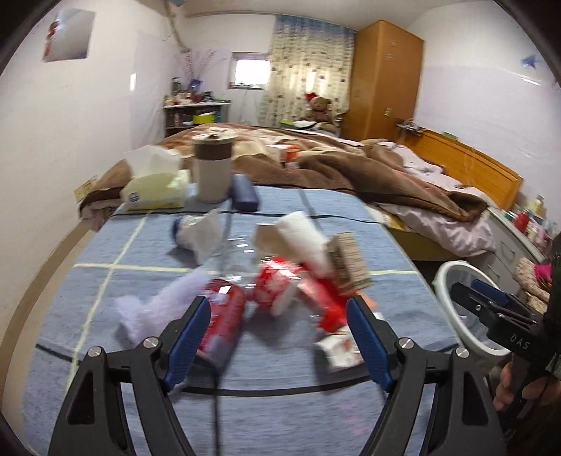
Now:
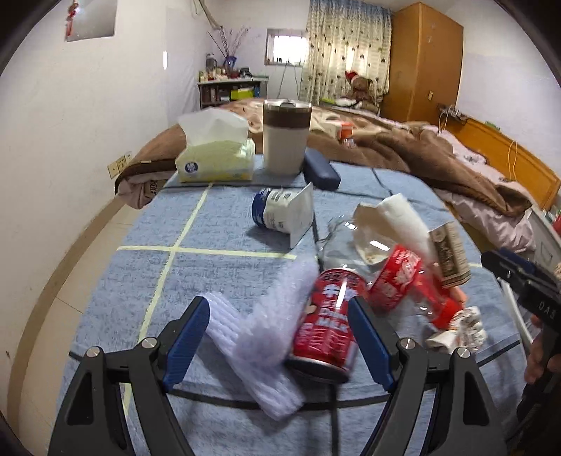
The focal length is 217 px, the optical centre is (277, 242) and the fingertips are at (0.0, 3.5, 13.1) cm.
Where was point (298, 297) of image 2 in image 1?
[183, 302]
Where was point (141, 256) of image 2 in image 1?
[89, 271]
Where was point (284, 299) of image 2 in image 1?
[166, 303]
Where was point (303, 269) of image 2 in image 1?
[192, 279]
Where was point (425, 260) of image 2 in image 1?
[318, 270]
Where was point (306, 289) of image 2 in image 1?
[193, 296]
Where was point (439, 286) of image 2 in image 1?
[334, 293]
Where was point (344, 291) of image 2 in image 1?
[219, 296]
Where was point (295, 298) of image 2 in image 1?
[178, 303]
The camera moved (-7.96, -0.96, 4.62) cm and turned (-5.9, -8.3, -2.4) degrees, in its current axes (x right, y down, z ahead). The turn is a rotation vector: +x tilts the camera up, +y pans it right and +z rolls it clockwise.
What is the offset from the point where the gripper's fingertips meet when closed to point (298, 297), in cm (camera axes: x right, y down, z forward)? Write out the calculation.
In image 1: (183, 302)
Lens distortion: too large to triangulate
Estimated depth ≈ 15.0 cm
Right of the camera = (x − centre x) × depth ÷ focal length = (298 − 277) × 15.0 ÷ 217 = 1.5 cm
Down from the camera = (y − centre y) × depth ÷ focal length = (297 − 242) × 15.0 ÷ 217 = 3.8 cm
Offset = (right, down, depth) − fingertips = (1.5, 3.8, 15.0) − (0.0, 3.5, 13.1) = (1.5, 0.3, 1.9) cm
Is that point where the fingertips would close? no
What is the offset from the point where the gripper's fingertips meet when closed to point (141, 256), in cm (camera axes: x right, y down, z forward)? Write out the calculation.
In image 1: (89, 271)
Lens distortion: too large to triangulate
Estimated depth ≈ 22.1 cm
Right of the camera ≈ -16.1 cm
Down from the camera ≈ 1.6 cm
Offset = (right, down, depth) − fingertips = (-16.1, 1.6, 22.1) − (0.0, 3.5, 13.1) = (-16.1, -1.9, 9.0) cm
Is that point where the fingertips would close? no
